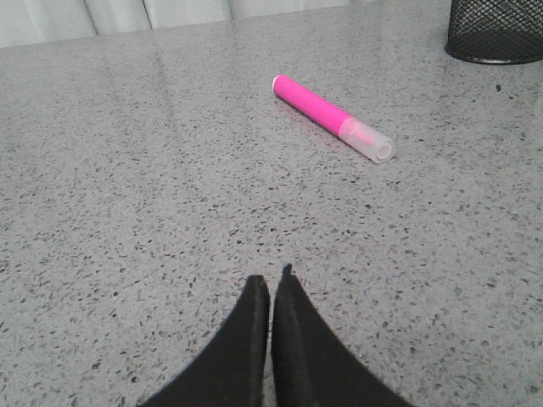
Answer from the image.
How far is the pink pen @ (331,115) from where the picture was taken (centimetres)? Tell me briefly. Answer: The pink pen @ (331,115) appears at a camera distance of 26.9 centimetres.
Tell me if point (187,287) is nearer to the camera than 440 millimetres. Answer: Yes.
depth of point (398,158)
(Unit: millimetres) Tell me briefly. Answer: Point (398,158) sits 241 millimetres from the camera.
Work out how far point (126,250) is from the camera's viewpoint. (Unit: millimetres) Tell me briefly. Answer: From where the picture was taken, point (126,250) is about 205 millimetres away.
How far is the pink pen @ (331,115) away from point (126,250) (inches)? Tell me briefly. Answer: The 3D distance between the pink pen @ (331,115) and point (126,250) comes to 5.8 inches.
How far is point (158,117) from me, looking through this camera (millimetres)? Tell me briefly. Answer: In this image, the depth of point (158,117) is roughly 330 millimetres.
